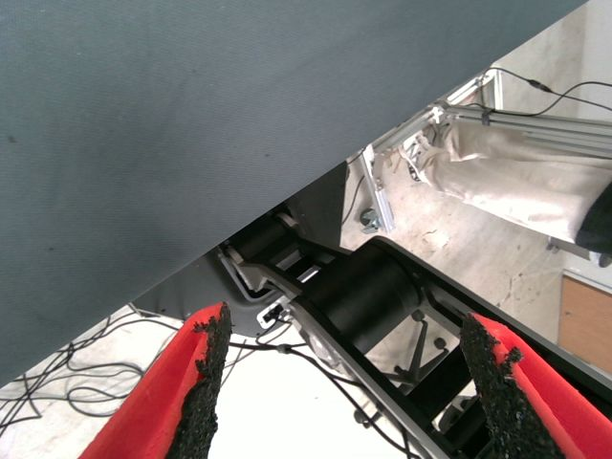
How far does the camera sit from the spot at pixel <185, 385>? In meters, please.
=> 0.071 m
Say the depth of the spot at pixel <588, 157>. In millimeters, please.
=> 948 mm
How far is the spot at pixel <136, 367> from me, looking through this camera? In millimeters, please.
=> 1117 mm
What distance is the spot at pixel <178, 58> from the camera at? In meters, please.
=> 0.158 m
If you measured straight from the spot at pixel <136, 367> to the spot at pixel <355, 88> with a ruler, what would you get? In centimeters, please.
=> 117.0 cm
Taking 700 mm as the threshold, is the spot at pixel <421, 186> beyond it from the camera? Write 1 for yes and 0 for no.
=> 1
